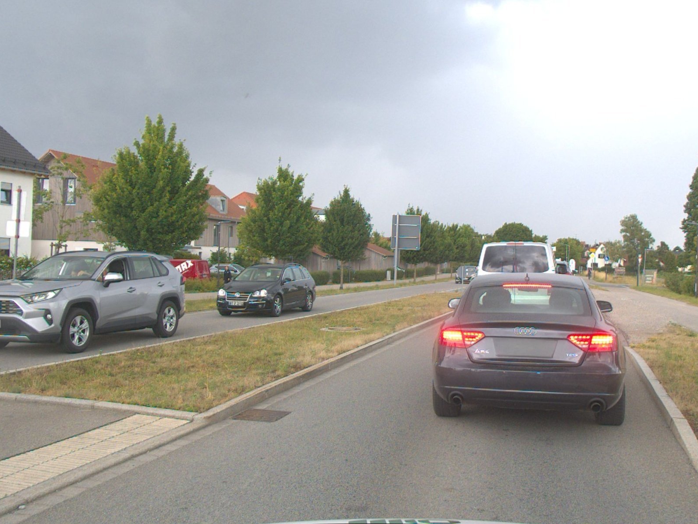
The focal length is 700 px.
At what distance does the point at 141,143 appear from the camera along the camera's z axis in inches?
1087

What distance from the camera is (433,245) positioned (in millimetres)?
71825

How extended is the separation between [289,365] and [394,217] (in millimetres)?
51603

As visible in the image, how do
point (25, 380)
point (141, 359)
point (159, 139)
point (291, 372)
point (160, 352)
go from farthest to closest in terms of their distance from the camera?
point (159, 139) → point (160, 352) → point (141, 359) → point (291, 372) → point (25, 380)

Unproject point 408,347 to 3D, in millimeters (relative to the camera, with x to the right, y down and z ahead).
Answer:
(1065, 1476, 12694)

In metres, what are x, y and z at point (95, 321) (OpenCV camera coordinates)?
(-4.28, 0.95, 12.01)

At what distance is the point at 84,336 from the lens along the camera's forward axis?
38.7 ft

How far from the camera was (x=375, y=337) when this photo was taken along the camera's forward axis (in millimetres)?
13240

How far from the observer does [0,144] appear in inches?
1595

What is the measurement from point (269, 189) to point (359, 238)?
12219 mm

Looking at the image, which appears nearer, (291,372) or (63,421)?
(63,421)

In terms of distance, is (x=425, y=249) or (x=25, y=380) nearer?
(x=25, y=380)

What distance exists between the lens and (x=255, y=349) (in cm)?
1165

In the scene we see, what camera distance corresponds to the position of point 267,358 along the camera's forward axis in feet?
34.7

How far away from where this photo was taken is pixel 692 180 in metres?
73.4

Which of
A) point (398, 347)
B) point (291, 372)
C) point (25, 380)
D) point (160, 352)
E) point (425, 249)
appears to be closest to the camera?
point (25, 380)

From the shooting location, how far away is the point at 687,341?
46.7 feet

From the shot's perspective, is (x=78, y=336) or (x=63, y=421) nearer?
(x=63, y=421)

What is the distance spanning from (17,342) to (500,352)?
8.68 metres

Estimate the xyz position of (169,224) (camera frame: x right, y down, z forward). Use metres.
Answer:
(-6.74, -1.33, 26.57)

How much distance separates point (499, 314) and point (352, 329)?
926 centimetres

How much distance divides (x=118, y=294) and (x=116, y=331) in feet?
2.02

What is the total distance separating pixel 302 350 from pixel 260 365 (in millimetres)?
1672
